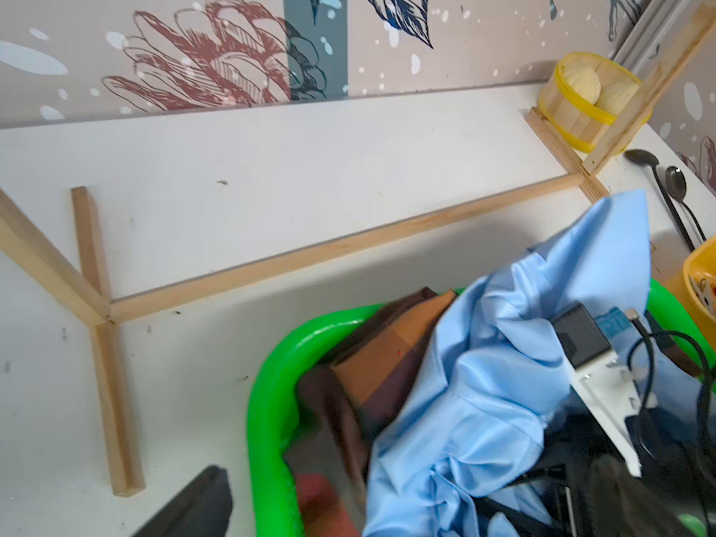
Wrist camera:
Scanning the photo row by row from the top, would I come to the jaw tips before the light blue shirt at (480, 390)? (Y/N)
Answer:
N
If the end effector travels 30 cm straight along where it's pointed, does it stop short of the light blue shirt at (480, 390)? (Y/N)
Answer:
N
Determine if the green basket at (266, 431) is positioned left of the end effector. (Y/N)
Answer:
Y
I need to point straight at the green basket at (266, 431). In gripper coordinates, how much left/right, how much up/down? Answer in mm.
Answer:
left: 89 mm, down: 117 mm
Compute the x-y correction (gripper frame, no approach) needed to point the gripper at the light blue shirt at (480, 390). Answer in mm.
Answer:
right: 47 mm, down: 83 mm
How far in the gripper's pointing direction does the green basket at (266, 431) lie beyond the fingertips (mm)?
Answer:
115 mm
